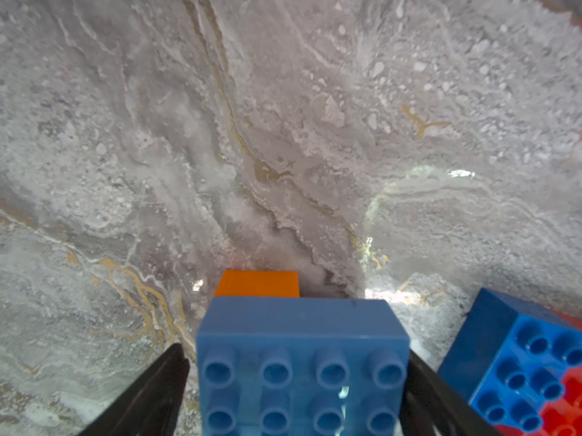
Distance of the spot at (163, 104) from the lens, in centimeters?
About 9.0 centimeters.
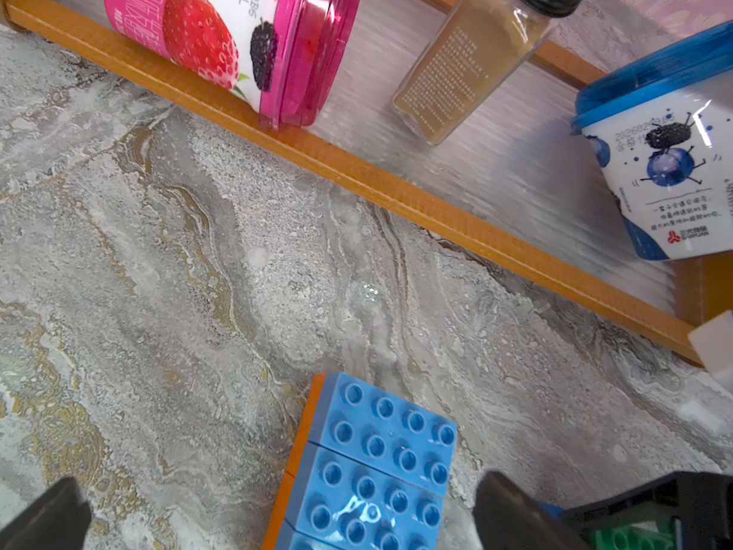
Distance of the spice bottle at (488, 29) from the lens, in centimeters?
About 20.6 centimeters.
